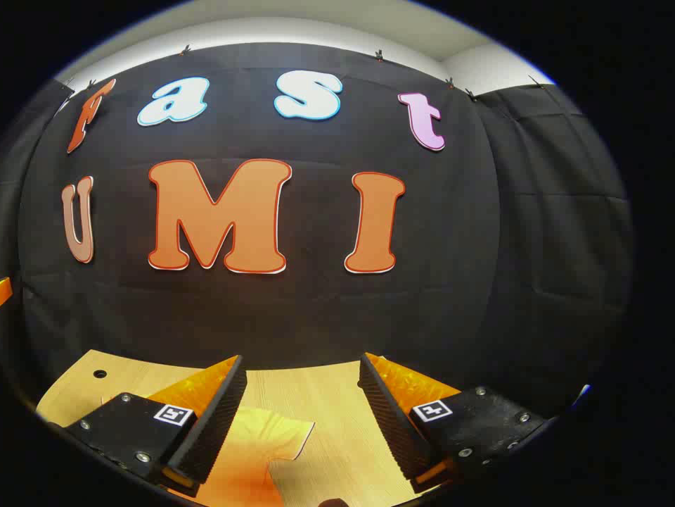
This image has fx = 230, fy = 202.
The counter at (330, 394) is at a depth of 0.516 m.
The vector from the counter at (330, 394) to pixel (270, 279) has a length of 0.403 m.
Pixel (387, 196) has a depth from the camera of 0.599 m.
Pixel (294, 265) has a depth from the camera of 0.543 m.
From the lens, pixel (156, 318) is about 0.454 m away.
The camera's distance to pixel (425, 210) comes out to 0.657 m.
